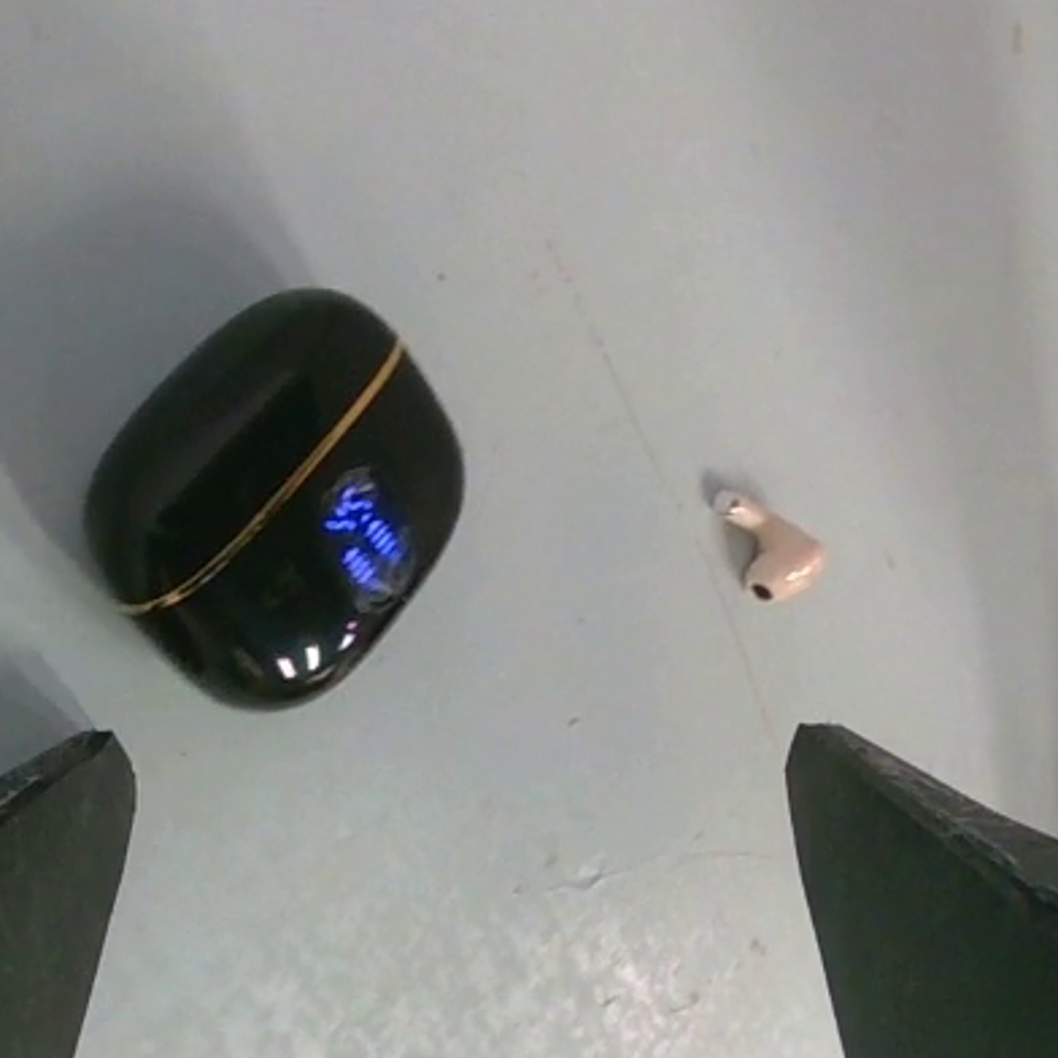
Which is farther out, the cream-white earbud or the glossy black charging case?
The cream-white earbud.
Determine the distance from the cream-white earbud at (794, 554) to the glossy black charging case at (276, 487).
146mm.
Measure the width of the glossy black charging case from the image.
49mm.
